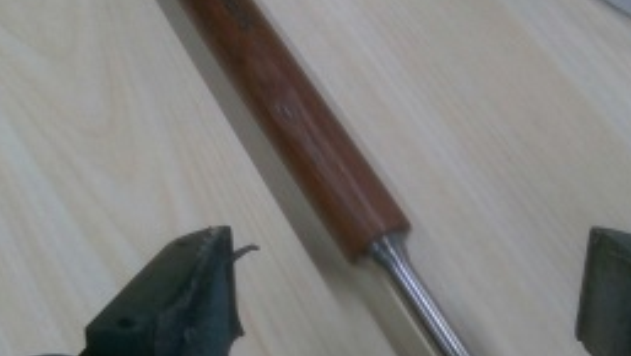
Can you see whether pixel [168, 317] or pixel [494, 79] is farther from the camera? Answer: Pixel [494, 79].
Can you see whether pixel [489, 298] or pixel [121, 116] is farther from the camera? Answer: Pixel [121, 116].
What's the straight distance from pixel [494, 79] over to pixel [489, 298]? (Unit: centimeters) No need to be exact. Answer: Approx. 7 cm.
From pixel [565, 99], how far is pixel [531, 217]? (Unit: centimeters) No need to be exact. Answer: Approx. 4 cm.
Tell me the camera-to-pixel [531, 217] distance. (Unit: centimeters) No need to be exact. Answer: Approx. 14 cm.
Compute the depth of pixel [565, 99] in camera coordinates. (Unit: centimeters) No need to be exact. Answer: Approx. 16 cm.
